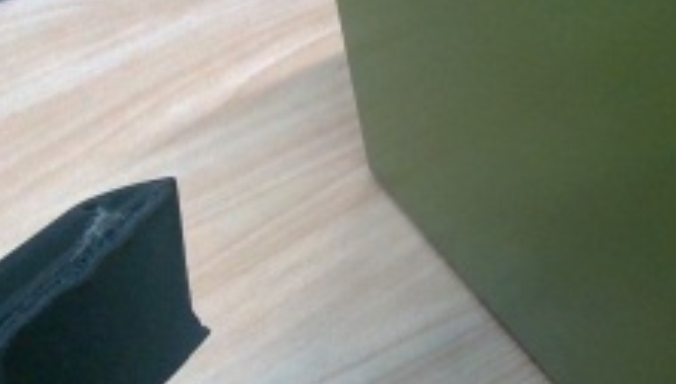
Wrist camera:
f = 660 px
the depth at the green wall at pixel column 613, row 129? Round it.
0.10 meters
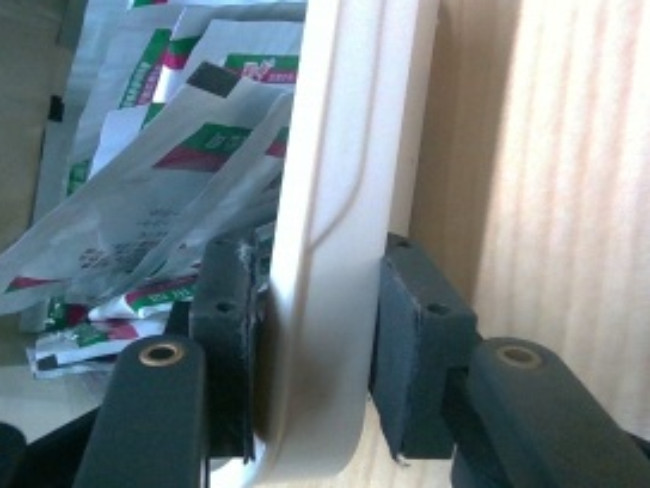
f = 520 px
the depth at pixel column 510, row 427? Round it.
0.06 meters
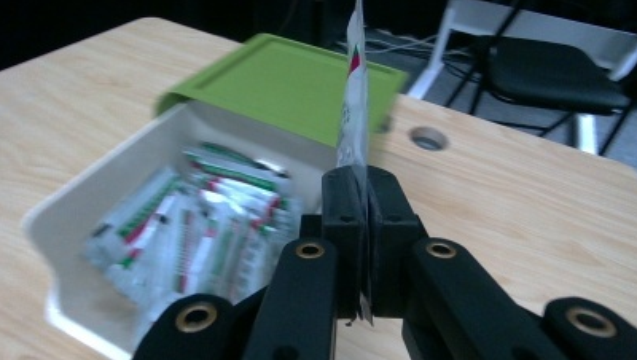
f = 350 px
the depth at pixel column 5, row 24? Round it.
0.84 meters
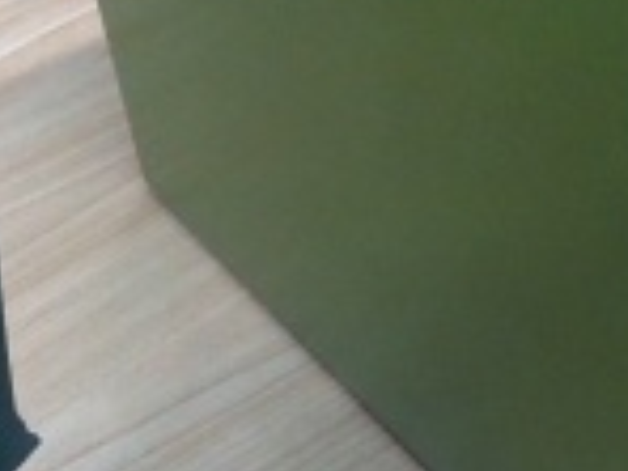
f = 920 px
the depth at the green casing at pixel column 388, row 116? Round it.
0.13 meters
